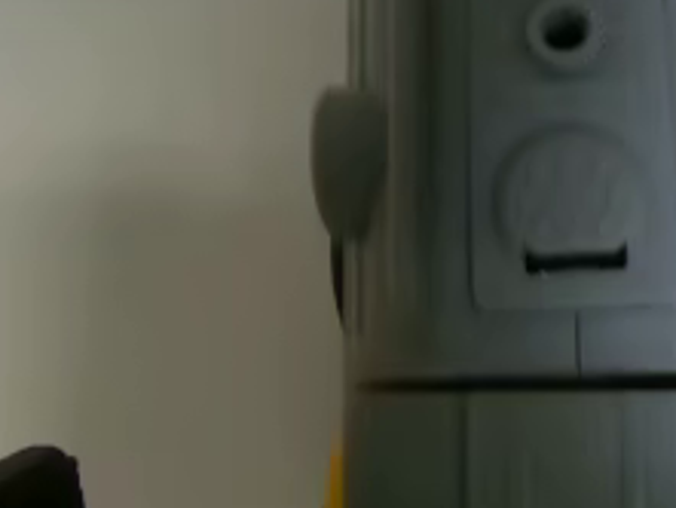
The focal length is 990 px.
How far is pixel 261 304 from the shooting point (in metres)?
0.15

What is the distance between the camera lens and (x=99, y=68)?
16.9 cm

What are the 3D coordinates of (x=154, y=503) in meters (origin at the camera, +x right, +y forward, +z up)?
(-0.026, 0.153, -0.036)

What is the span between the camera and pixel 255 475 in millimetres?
150

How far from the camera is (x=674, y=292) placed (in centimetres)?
8.0

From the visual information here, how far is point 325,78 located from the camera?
160 millimetres

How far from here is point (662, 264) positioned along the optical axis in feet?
0.26

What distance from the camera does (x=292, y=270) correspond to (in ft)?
0.51

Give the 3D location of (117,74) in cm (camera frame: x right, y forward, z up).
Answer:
(-3.5, 16.8, 2.9)

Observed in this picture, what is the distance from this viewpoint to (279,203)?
0.516ft

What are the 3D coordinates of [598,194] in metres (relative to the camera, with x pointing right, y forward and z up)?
(0.022, 0.082, 0.005)

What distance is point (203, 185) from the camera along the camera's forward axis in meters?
0.16
